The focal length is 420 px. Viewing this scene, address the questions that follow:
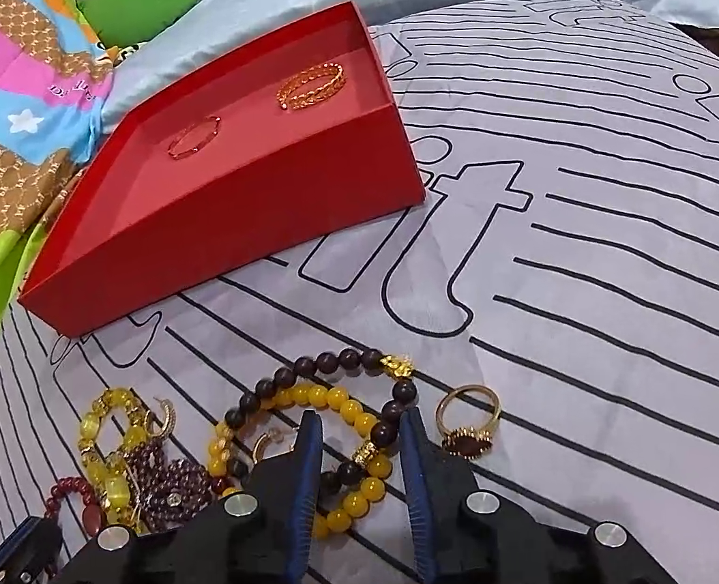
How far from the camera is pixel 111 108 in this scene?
0.501m

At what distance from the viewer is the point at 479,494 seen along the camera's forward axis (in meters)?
0.073

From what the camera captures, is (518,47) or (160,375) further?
(518,47)

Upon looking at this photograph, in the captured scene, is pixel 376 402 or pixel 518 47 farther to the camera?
pixel 518 47

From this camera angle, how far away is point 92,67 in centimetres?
62.2

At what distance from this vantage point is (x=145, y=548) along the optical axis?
6.1 cm

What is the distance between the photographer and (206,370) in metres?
0.174

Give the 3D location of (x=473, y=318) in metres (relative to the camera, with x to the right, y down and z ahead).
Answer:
(0.040, 0.009, 0.143)

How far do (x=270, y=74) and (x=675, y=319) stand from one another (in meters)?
0.359

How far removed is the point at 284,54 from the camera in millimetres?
329

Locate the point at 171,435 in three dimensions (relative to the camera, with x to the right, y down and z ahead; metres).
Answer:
(-0.081, 0.061, 0.162)

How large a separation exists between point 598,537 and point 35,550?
0.223 meters

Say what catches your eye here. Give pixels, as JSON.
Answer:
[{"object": "yellow-and-dark bracelets", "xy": [331, 428]}, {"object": "ring", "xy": [468, 420]}]

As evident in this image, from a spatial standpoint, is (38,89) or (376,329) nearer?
(376,329)

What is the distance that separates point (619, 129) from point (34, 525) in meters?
0.352

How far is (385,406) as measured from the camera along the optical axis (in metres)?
0.131

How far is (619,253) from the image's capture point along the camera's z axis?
13.5 centimetres

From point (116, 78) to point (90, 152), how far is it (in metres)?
0.255
